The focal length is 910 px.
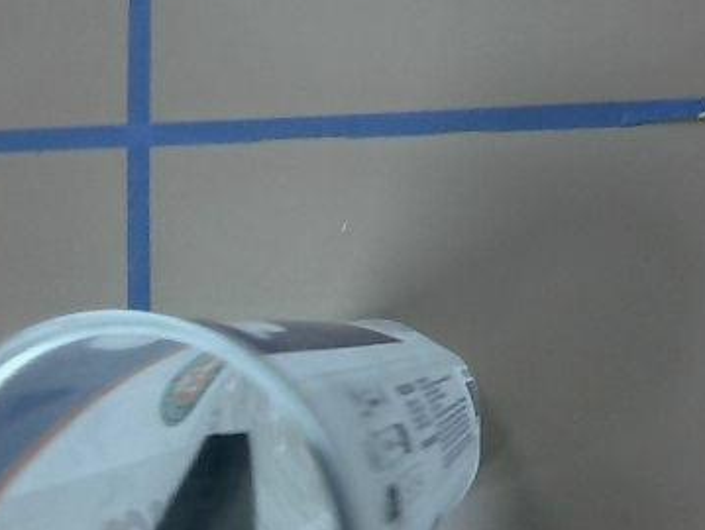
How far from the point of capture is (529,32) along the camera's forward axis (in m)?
0.357

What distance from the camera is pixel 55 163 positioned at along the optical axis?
0.395 metres

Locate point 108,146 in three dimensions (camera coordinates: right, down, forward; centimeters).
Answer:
(-10.1, -5.0, 38.9)

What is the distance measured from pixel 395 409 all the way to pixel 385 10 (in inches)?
7.91

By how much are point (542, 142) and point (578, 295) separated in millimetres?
63

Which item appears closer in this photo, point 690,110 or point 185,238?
point 690,110

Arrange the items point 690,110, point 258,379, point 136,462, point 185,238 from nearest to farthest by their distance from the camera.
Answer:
point 258,379 → point 136,462 → point 690,110 → point 185,238

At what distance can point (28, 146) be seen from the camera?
397mm

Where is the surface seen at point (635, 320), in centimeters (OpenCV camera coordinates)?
(10.8, 2.1, 34.0)

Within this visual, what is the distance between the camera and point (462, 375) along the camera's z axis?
1.099 feet

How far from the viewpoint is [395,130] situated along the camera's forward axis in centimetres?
36.4

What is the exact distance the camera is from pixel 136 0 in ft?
1.282

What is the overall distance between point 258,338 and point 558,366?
179 mm

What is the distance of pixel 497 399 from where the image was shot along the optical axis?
0.346m

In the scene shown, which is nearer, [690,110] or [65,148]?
[690,110]

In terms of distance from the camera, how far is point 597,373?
341 millimetres

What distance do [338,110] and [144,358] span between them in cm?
18.1
